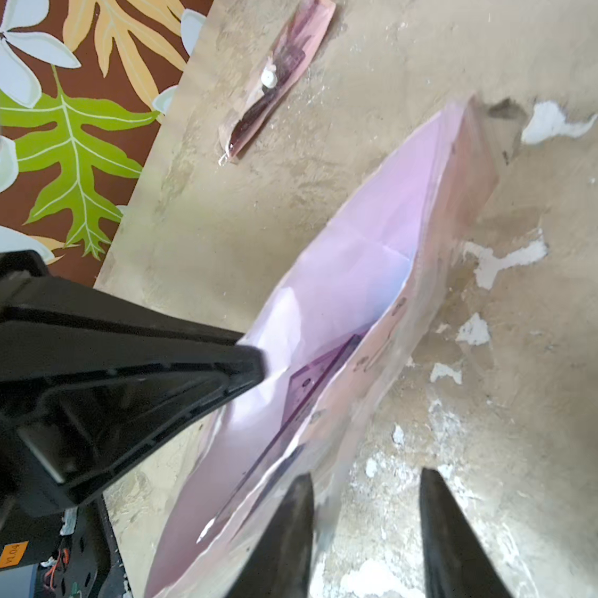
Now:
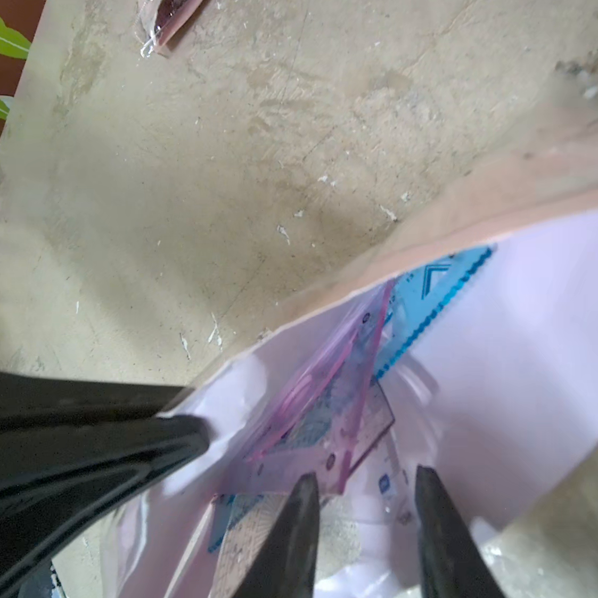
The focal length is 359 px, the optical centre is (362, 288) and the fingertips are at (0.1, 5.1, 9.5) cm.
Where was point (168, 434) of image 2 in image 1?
[242, 355]
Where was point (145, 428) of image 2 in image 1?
[229, 348]
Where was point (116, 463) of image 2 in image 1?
[212, 368]
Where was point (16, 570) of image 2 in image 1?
[141, 445]
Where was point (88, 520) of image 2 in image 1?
[186, 420]
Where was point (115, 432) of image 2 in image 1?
[214, 347]
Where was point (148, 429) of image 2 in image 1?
[231, 349]
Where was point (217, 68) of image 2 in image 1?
[270, 167]
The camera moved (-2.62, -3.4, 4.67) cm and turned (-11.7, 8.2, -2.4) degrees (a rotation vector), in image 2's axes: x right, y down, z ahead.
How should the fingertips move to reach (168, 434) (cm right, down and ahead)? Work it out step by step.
Match in image 1: (242, 355)
Lens distortion: small
Without the rotation = (242, 355) rotated by (11.7, -8.2, 2.4) degrees = (183, 276)
Shift in y = 276 - 434 = -158 px
Pixels from centre = 276 - 288 = -12 px
Depth = (focal length · move down - pixels from centre · move ahead) / shift = (359 · (-3.4) - (-12) · 4.67) / (-158) = (-1220.6 - (-56.04)) / (-158) = -1164.56 / (-158) = 7.4 cm
Right of the camera ≈ -4.0 cm
Down from the camera ≈ 2.8 cm
From the fingertips = (right, down, depth) - fingertips = (-4.0, 2.8, 7.4) - (0.1, 5.1, 9.5) = (-4.1, -2.3, -2.1) cm
Would the fingertips close on that exact spot? no
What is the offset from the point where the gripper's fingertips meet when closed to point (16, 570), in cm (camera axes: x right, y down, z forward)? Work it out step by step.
Match in image 1: (141, 445)
Lens distortion: small
Without the rotation = (141, 445) rotated by (11.7, -8.2, 2.4) degrees = (76, 365)
Shift in y = 365 - 570 = -205 px
Pixels from centre = 365 - 288 = 77 px
Depth = (focal length · move down - pixels from centre · move ahead) / shift = (359 · (-3.4) - 77 · 4.67) / (-205) = (-1220.6 - 359.59) / (-205) = -1580.19 / (-205) = 7.7 cm
Right of the camera ≈ -7.5 cm
Down from the camera ≈ 5.6 cm
From the fingertips = (right, down, depth) - fingertips = (-7.5, 5.6, 7.7) - (0.1, 5.1, 9.5) = (-7.6, 0.5, -1.8) cm
Would the fingertips close on that exact spot? no
